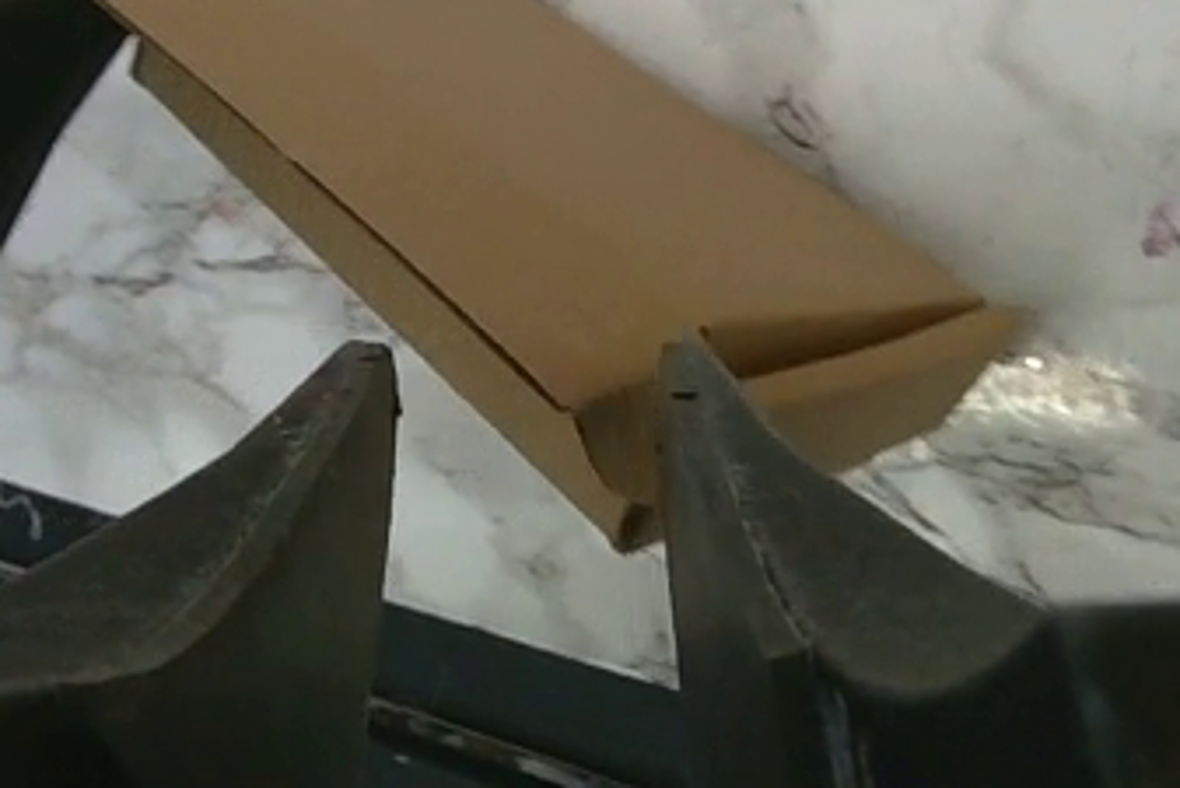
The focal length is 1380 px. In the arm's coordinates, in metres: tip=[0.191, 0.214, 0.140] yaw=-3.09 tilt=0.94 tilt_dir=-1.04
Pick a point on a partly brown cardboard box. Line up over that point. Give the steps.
Partly brown cardboard box: pixel (537, 208)
Where the gripper would land: (560, 366)
Error right in the image: about -0.022 m
Error up in the image: about 0.015 m
Image right, in the arm's axes = (cos(yaw), sin(yaw)) = (cos(-3.09), sin(-3.09)) = (-0.999, -0.052)
Image up, in the arm's axes = (-sin(yaw), cos(yaw)) = (0.052, -0.999)
Move = error right * image right + error up * image up = -0.022 * (-0.999, -0.052) + 0.015 * (0.052, -0.999) = (0.023, -0.014) m
Goal = tip + move = (0.191, 0.214) + (0.023, -0.014) = (0.214, 0.200) m
Distance to move = sqrt(0.023^2 + (-0.014)^2) = 0.027 m
Lined up before moving (within 0.02 m)? 0.027 >= 0.02, so no
